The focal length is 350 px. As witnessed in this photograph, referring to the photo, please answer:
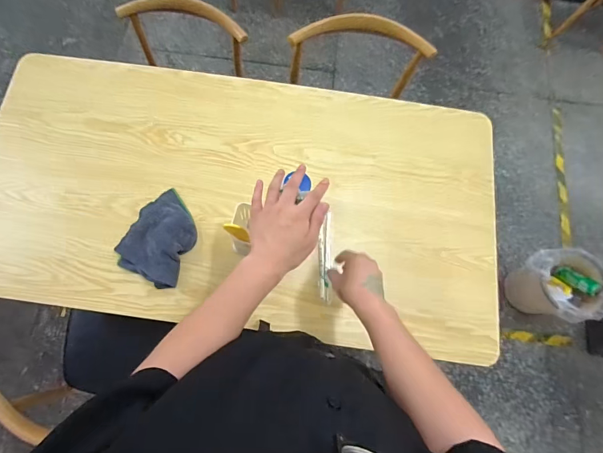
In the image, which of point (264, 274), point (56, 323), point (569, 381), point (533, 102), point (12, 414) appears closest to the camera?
point (264, 274)

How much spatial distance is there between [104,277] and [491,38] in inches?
78.00

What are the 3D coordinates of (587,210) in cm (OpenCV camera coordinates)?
(125.2, -7.1, 169.3)

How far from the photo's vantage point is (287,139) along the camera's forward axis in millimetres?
831

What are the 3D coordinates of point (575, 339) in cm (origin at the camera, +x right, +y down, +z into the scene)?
(106.1, 44.1, 149.3)

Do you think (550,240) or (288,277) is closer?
(288,277)

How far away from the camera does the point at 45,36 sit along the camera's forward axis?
1.564 meters

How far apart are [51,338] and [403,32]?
62.02 inches

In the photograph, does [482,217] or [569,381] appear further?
[569,381]

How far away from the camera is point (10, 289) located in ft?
2.287

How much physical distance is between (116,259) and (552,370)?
1606mm

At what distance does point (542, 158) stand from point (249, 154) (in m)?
1.468

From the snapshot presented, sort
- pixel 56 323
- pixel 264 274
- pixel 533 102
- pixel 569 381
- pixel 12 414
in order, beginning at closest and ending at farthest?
pixel 264 274
pixel 12 414
pixel 56 323
pixel 569 381
pixel 533 102

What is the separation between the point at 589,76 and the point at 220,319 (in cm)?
211.4

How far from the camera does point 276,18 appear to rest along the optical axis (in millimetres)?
1750

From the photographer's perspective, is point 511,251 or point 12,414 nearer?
point 12,414

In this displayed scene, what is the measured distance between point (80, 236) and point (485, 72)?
6.067 feet

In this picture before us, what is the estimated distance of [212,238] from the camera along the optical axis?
0.746 meters

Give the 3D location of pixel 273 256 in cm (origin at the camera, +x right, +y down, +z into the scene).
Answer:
(-4.2, 4.3, 50.4)

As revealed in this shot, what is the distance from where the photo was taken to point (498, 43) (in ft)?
5.878

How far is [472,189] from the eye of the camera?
2.768 ft

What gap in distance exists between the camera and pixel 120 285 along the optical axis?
71.4 centimetres

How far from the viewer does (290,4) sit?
5.690 ft
